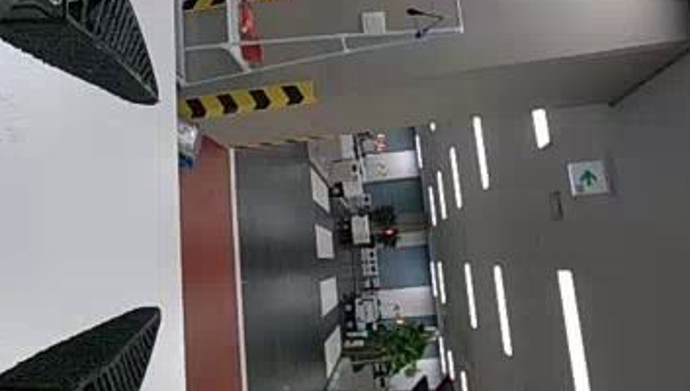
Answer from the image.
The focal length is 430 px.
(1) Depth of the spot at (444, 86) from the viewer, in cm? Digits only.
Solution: 238.8
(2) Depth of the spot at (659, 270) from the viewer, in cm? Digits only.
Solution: 256.8
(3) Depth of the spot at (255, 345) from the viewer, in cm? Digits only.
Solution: 343.5
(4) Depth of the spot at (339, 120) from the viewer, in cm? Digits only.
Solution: 272.2
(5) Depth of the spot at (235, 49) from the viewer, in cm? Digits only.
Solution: 204.4
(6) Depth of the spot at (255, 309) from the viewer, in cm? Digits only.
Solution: 353.7
